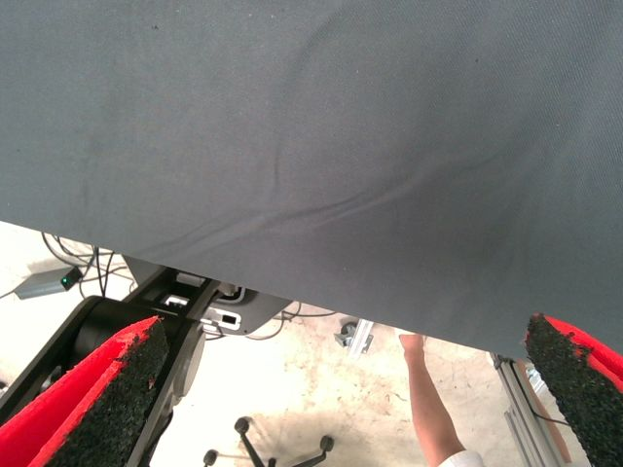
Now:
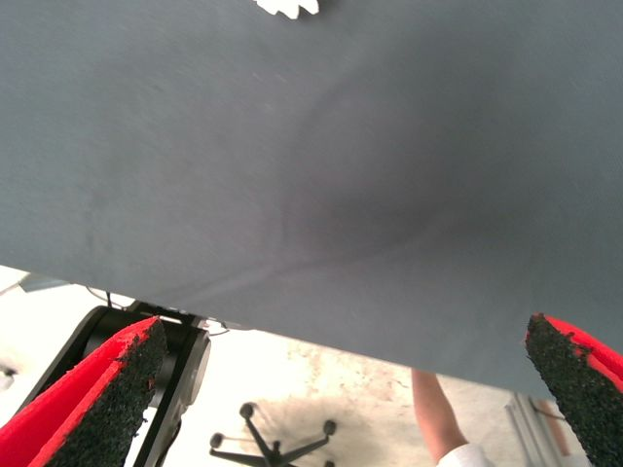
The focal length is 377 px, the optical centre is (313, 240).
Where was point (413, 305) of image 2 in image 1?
[404, 257]
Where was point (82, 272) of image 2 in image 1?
[76, 226]
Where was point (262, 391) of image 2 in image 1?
[258, 405]
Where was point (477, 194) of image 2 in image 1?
[463, 135]
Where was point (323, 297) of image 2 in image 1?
[315, 250]
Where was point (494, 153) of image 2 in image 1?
[478, 91]
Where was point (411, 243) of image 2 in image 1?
[400, 189]
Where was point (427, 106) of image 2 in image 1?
[412, 44]
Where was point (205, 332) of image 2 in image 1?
[199, 323]
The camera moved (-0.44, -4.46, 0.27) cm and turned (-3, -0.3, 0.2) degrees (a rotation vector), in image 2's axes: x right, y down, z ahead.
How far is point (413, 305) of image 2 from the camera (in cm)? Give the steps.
In image 1: (404, 257)
Lens distortion: small
Corrected for the turn = (404, 257) rotated by (3, 0.3, -0.2) degrees = (406, 237)
Shift in y = 237 − 305 = -68 px
Pixels from centre = 237 − 240 = -3 px
Depth = (focal length × move down − pixels from centre × move ahead) ÷ shift = (377 × (-4.46) − (-3) × 0.27) ÷ (-68) = (-1681.42 − (-0.81)) ÷ (-68) = -1680.61 ÷ (-68) = 24.7 cm
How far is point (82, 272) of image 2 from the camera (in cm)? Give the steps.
In image 1: (76, 226)
Lens distortion: small
Corrected for the turn = (76, 226) rotated by (3, 0.3, -0.2) degrees = (78, 207)
Shift in y = 207 − 272 = -65 px
Pixels from centre = 207 − 240 = -33 px
Depth = (focal length × move down − pixels from centre × move ahead) ÷ shift = (377 × (-4.46) − (-33) × 0.27) ÷ (-65) = (-1681.42 − (-8.91)) ÷ (-65) = -1672.51 ÷ (-65) = 25.7 cm
